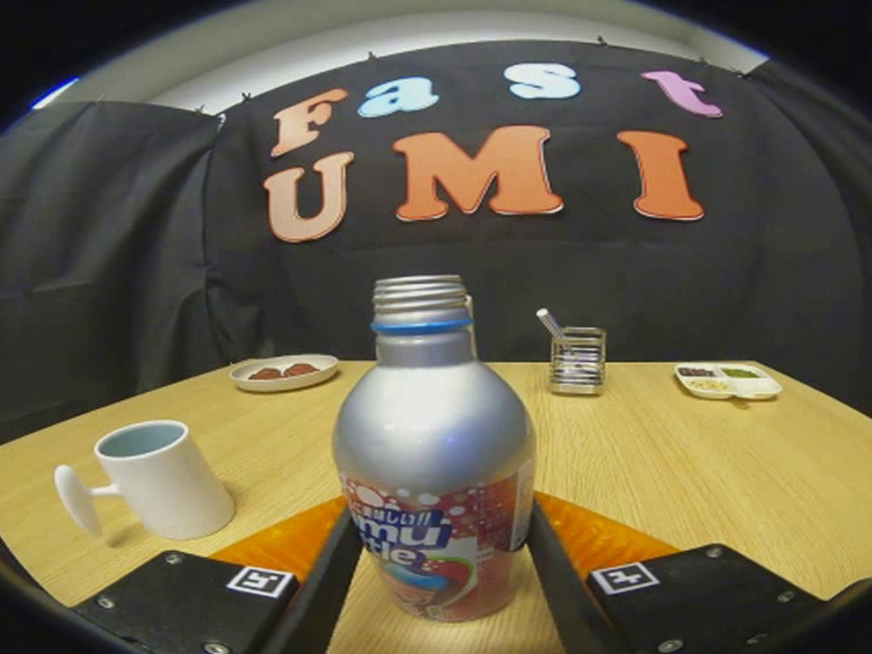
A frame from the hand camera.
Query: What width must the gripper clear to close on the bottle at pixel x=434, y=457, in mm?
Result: 60
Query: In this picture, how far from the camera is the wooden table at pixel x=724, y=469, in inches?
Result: 9.8
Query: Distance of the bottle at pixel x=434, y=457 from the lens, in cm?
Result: 9.7
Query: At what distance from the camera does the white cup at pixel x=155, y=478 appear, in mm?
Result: 171
